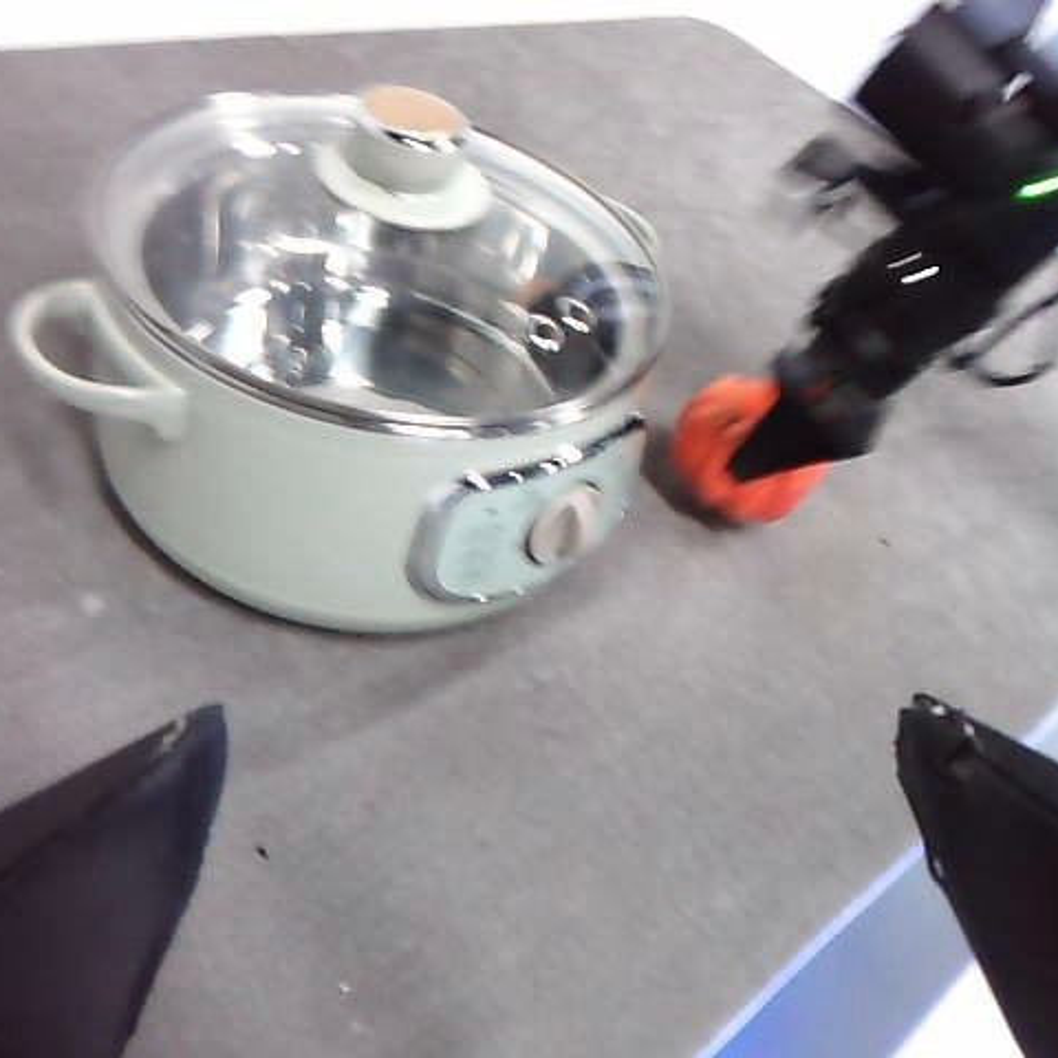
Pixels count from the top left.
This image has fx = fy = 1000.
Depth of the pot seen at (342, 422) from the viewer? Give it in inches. approximately 13.6 inches
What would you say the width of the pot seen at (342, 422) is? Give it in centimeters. approximately 24.9 centimeters
